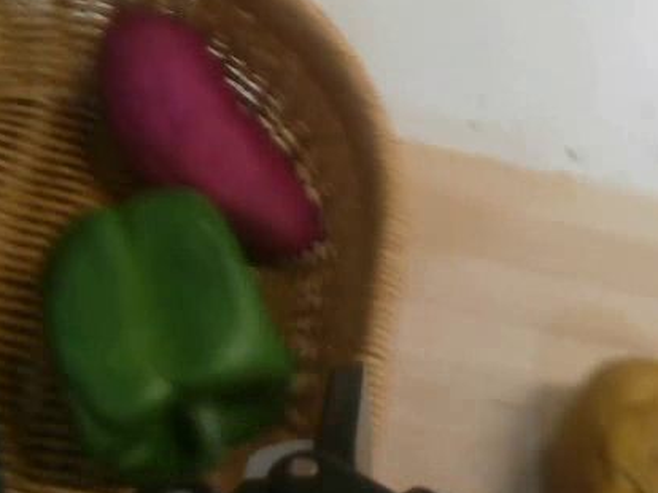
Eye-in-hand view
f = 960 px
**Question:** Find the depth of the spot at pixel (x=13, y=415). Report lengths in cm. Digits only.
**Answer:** 33.1

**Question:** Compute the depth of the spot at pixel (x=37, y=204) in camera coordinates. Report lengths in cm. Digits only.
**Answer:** 36.3

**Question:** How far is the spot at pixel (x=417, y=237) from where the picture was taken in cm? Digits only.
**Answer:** 38.1

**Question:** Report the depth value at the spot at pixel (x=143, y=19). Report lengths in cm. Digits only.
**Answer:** 35.3

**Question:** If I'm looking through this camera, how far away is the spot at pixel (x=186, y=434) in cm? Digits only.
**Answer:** 29.8

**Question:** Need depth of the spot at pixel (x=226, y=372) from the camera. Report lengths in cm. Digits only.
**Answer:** 27.6

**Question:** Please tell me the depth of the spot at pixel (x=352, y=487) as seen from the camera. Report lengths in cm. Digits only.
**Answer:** 12.2

